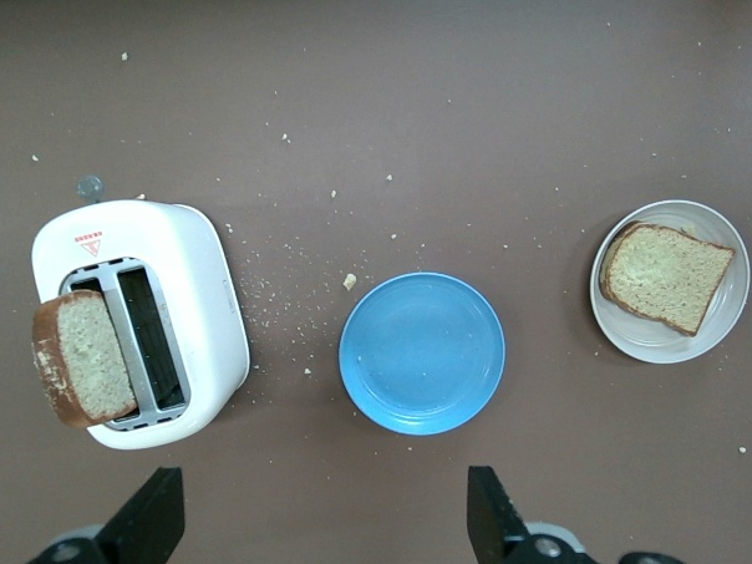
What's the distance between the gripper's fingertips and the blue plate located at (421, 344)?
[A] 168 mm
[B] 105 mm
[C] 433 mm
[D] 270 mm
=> [C] 433 mm
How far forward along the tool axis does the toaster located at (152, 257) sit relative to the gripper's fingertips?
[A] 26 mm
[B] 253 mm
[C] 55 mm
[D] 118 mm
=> [B] 253 mm
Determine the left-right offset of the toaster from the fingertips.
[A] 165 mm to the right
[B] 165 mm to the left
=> [B] 165 mm to the left
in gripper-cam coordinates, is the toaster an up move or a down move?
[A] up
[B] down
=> [A] up
